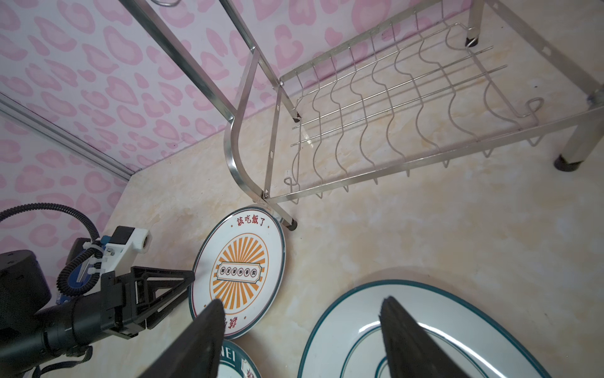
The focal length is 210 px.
From the camera's view, the hand is located, with respect to the orange-rimmed star plate at (x=240, y=261), on the right.
If the rack at (x=414, y=97) were picked up and set down at the orange-rimmed star plate at (x=240, y=261), it would have traveled across the image to the left.
Vertical direction of the rack at (x=414, y=97) from the orange-rimmed star plate at (x=240, y=261) in the frame: up
